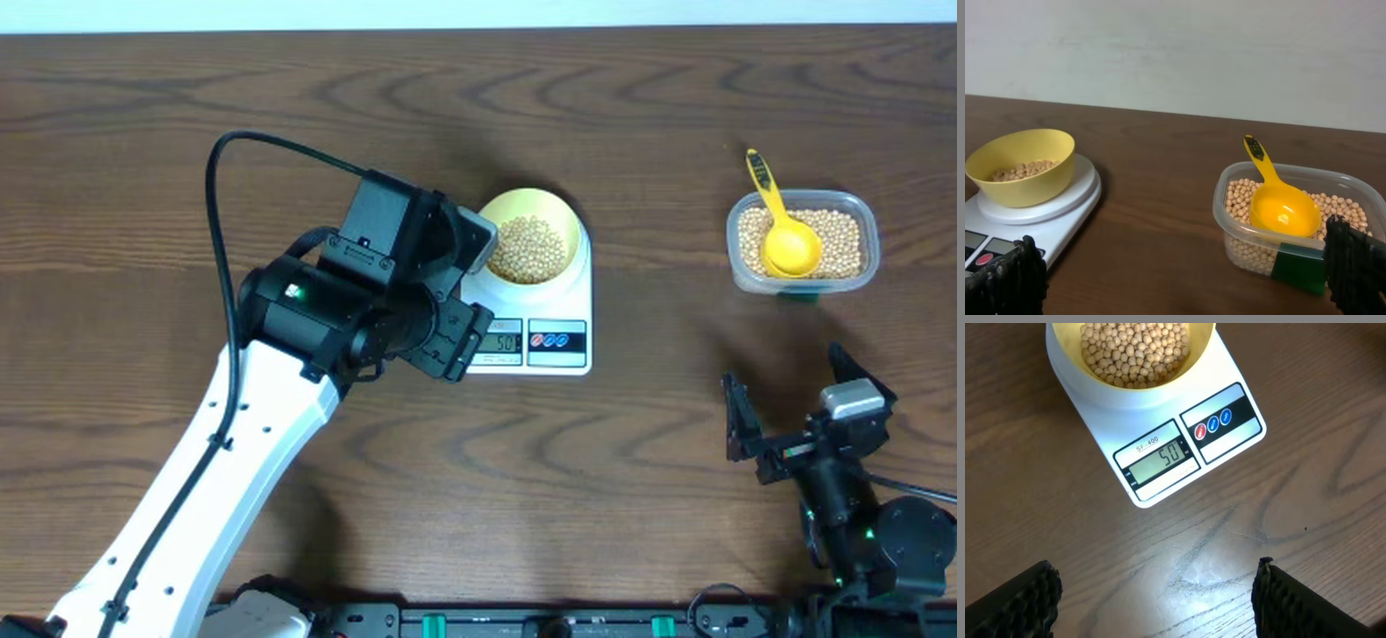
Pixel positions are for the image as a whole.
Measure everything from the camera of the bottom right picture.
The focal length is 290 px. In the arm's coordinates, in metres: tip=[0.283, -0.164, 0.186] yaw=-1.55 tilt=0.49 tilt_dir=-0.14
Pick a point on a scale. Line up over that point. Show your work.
Scale: at (1229, 375)
Spot straight below the gripper: (1142, 518)
Offset right in the picture: about 0.081 m
Offset up in the picture: about 0.139 m
Picture right, in the arm's axes = (cos(yaw), sin(yaw)) = (cos(-1.55), sin(-1.55)) = (0.021, -1.000)
Picture up, in the arm's axes = (-sin(yaw), cos(yaw)) = (1.000, 0.021)
Move = offset right * picture right + offset up * picture up = 0.081 * (0.021, -1.000) + 0.139 * (1.000, 0.021) = (0.141, -0.078) m
New position = tip + move = (0.283, -0.164) + (0.141, -0.078) = (0.424, -0.242) m
Length of the move = sqrt(0.141^2 + (-0.078)^2) = 0.161 m
Lined up already (within 0.02 m)? 0.161 >= 0.02, so no
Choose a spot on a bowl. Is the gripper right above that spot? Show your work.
Bowl: at (1203, 346)
Spot straight below the gripper: (1142, 518)
Offset right in the picture: about 0.042 m
Offset up in the picture: about 0.137 m
Picture right, in the arm's axes = (cos(yaw), sin(yaw)) = (cos(-1.55), sin(-1.55)) = (0.021, -1.000)
Picture up, in the arm's axes = (-sin(yaw), cos(yaw)) = (1.000, 0.021)
Move = offset right * picture right + offset up * picture up = 0.042 * (0.021, -1.000) + 0.137 * (1.000, 0.021) = (0.138, -0.039) m
New position = tip + move = (0.283, -0.164) + (0.138, -0.039) = (0.421, -0.203) m
Length of the move = sqrt(0.138^2 + (-0.039)^2) = 0.143 m
Lined up (within 0.02 m)? 0.143 >= 0.02, so no
